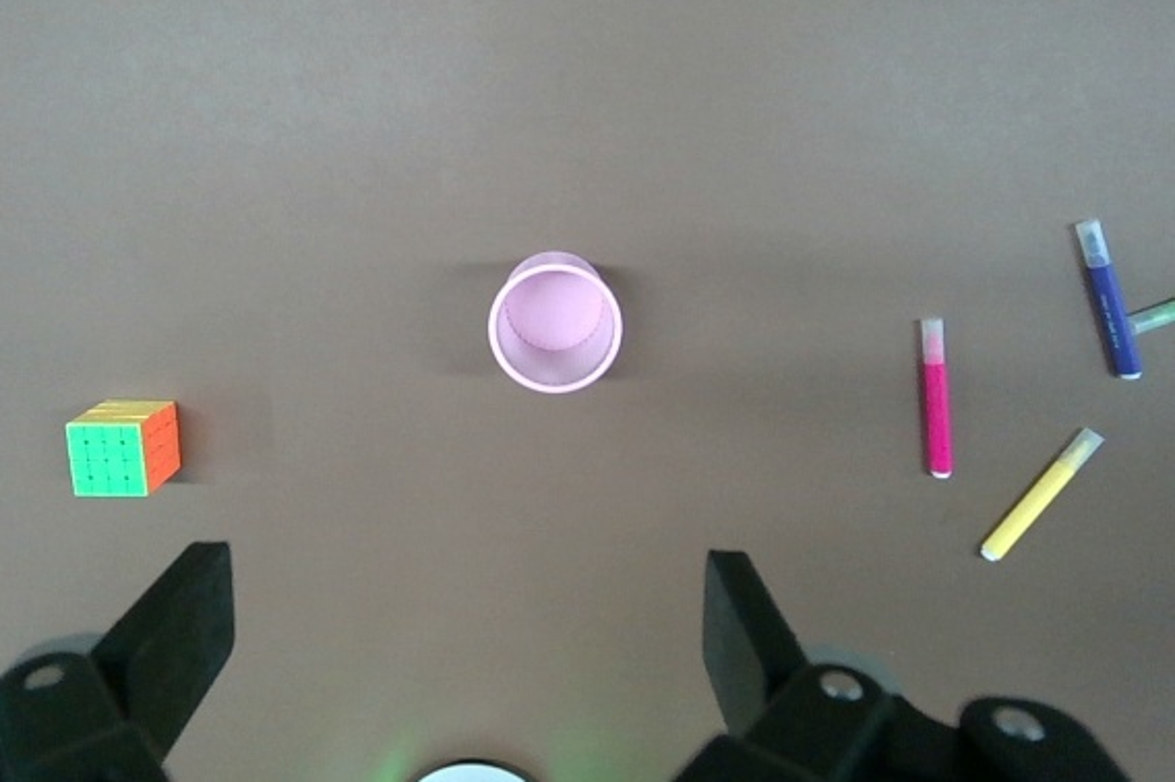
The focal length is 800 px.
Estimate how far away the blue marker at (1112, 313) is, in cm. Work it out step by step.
Real size ~ 12.7 cm
Edges: (1087, 222), (1131, 378)
Apparent size = sqrt((1131 - 1087)**2 + (378 - 222)**2) = 162 px
Depth = focal length * real size / apparent size = 800 * 12.7 / 162 = 62.7 cm
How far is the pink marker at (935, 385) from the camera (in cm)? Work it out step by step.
Real size ~ 12.8 cm
Edges: (932, 319), (941, 476)
Apparent size = sqrt((941 - 932)**2 + (476 - 319)**2) = 157 px
Depth = focal length * real size / apparent size = 800 * 12.8 / 157 = 65.2 cm
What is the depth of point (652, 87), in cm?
60.8
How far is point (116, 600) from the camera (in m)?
0.704
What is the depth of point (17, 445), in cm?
68.3
